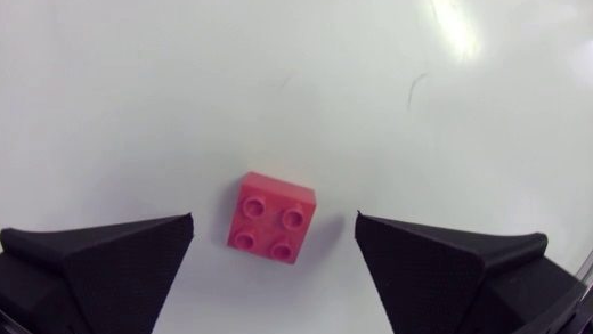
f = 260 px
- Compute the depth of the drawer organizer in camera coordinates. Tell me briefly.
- I can't see the drawer organizer here.
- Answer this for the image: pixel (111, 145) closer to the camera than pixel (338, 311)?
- Yes
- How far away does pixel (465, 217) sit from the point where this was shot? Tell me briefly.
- 5.0 inches, roughly.
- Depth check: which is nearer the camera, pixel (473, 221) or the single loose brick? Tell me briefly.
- The single loose brick is in front.
